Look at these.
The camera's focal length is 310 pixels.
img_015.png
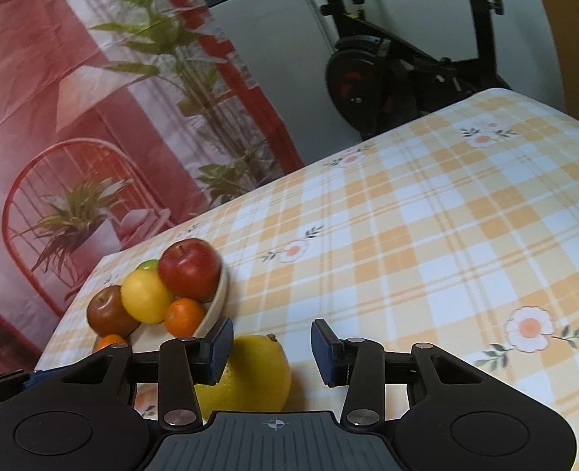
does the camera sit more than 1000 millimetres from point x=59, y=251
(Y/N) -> N
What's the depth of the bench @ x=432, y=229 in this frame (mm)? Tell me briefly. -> About 224 millimetres.
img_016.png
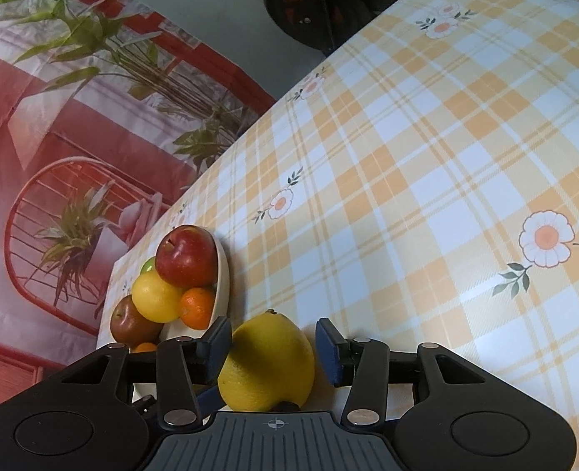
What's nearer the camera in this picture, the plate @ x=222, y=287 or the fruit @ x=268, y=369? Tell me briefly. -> Going with the fruit.
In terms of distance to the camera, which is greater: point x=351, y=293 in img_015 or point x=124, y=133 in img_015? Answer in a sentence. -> Point x=124, y=133 in img_015 sits farther back.
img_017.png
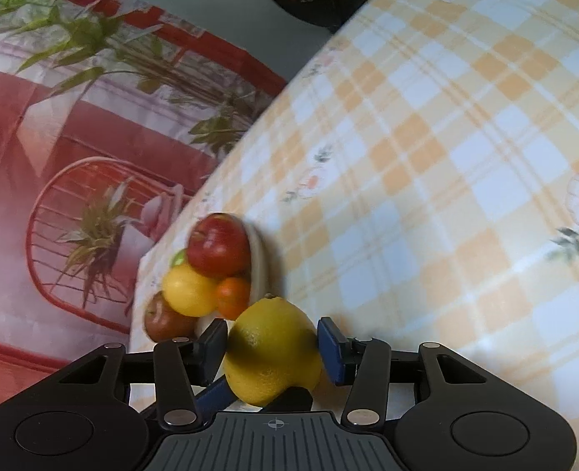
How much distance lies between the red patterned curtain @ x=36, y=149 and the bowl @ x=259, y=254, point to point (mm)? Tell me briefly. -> Just about 689 millimetres.
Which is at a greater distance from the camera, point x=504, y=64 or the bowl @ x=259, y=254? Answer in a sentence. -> The bowl @ x=259, y=254 is more distant.
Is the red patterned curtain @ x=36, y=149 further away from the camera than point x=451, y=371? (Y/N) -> Y
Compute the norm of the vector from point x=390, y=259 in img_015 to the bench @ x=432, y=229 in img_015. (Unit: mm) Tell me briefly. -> About 43 millimetres, straight-line.
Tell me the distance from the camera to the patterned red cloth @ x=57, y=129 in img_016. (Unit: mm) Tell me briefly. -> Approximately 583 millimetres.
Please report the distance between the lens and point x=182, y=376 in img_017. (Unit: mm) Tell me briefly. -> 71 millimetres, roughly.
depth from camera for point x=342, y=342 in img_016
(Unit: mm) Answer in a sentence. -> The camera is 103 millimetres from point x=342, y=342 in img_016.
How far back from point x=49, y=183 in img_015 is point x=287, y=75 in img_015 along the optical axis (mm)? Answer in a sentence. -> The gap is 751 millimetres.
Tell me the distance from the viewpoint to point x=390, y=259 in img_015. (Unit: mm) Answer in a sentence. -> It's roughly 224 millimetres from the lens.
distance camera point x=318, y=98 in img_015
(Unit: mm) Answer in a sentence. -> Point x=318, y=98 in img_015 sits about 1428 millimetres away.
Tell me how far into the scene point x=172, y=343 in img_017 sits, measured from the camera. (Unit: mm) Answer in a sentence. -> I'd estimate 90 millimetres.
